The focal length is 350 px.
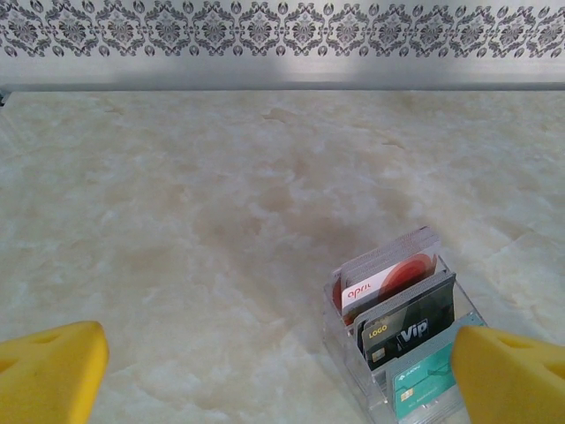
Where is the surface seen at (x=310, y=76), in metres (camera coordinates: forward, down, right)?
(0.516, -0.206, 0.050)

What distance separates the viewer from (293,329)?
301mm

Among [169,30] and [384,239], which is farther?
[169,30]

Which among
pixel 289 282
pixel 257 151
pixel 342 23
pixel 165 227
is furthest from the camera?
pixel 342 23

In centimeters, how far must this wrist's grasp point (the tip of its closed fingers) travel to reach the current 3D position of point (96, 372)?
4.9

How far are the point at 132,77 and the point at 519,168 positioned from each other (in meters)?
0.533

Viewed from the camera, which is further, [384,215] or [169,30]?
[169,30]

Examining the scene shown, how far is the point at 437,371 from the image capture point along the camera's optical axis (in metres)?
0.251

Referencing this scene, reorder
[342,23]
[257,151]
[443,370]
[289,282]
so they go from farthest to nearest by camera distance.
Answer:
[342,23] → [257,151] → [289,282] → [443,370]

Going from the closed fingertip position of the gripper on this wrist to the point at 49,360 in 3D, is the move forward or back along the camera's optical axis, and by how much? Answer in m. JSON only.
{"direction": "back", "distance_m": 0.021}

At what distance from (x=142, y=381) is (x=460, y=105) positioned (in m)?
0.524

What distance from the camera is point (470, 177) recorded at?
1.365 ft

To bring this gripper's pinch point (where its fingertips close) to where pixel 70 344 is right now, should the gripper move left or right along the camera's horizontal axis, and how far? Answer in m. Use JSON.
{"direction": "left", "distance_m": 0.048}

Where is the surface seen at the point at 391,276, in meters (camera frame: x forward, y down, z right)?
(0.255, 0.046, 0.085)

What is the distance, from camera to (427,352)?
0.792ft

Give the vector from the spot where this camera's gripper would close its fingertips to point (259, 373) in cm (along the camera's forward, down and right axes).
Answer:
(18.6, 9.4, -1.4)

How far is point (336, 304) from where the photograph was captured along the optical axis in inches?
9.98

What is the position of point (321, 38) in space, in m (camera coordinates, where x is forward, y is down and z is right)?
(0.475, -0.243, 0.062)

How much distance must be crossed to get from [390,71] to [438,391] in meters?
0.438

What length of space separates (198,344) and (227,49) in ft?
1.264

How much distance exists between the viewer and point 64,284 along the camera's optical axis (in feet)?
1.038

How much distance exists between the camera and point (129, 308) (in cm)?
30.6

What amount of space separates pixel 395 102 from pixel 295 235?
0.274m

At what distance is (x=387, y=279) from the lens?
255mm

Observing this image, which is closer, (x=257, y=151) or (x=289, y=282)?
(x=289, y=282)

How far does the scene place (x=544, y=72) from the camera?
1.780ft

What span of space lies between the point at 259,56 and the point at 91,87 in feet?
0.811
